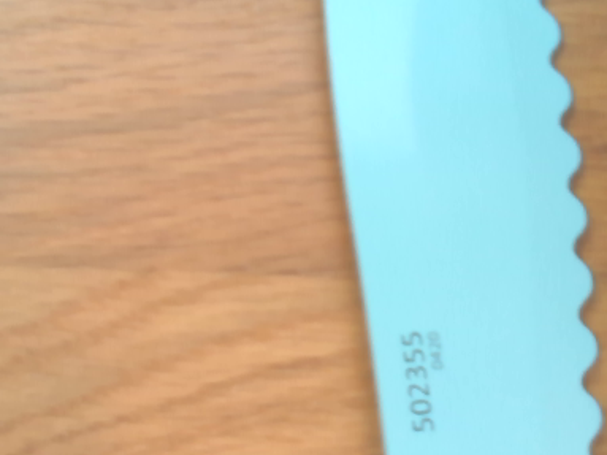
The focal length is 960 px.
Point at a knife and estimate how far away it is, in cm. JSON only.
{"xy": [450, 95], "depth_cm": 15.8}
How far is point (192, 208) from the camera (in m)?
0.16
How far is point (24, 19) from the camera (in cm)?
15.8
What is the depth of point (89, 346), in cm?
15.6
